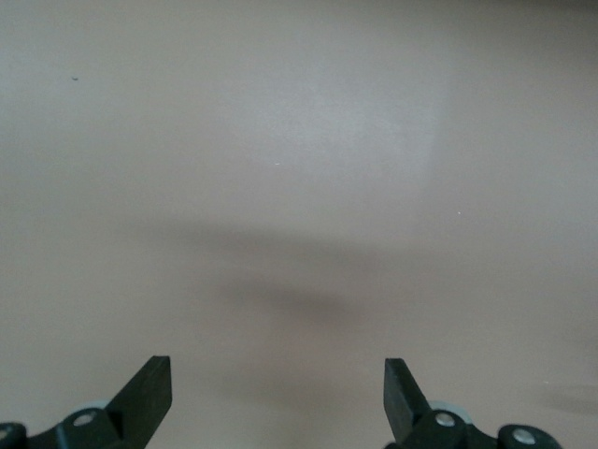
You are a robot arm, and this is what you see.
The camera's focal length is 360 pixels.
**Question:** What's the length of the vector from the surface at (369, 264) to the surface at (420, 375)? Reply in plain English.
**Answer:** Straight-line distance, the surface at (369, 264) to the surface at (420, 375): 197 millimetres.

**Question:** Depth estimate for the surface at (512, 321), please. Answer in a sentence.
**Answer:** The camera sees the surface at (512, 321) at a depth of 547 millimetres.

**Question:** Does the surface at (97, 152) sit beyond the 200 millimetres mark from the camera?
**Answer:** Yep.

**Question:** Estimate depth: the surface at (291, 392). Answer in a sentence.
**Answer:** The depth of the surface at (291, 392) is 574 millimetres.

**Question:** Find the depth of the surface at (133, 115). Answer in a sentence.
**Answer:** The depth of the surface at (133, 115) is 518 millimetres.

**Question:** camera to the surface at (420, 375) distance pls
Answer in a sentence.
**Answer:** The z-distance from the camera to the surface at (420, 375) is 564 millimetres.

